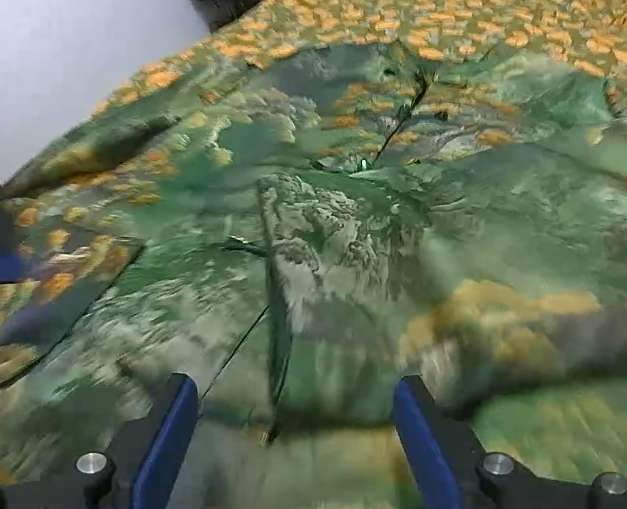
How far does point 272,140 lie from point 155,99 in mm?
230

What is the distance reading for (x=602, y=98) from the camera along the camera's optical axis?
0.983 ft

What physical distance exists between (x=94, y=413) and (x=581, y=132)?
0.322 metres

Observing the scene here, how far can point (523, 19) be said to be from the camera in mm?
628

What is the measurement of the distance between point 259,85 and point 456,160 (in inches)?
10.24

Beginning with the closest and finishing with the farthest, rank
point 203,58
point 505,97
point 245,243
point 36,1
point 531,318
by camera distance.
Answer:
point 531,318 → point 245,243 → point 505,97 → point 203,58 → point 36,1

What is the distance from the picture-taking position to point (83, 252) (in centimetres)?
25.7

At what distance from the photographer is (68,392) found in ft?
0.554

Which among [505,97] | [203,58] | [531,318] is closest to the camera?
[531,318]

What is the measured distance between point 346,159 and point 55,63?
190.7 cm

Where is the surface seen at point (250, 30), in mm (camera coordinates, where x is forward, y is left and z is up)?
(776, 126, 470)

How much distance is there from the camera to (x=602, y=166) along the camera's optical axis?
19.2 centimetres

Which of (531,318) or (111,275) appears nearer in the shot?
(531,318)

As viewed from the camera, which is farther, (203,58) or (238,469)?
(203,58)

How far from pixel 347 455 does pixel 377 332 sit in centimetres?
5.0

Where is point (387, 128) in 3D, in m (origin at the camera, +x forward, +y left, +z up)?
(0.327, -0.061, 0.103)

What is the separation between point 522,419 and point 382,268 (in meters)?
0.085

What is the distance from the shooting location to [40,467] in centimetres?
13.8

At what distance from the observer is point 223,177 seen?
31.1 cm

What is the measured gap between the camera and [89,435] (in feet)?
0.487

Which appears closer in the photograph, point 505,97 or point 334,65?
point 505,97

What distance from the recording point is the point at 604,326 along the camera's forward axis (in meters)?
0.120

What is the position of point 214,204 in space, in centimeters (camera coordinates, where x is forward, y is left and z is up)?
(27.7, 6.7, 3.4)
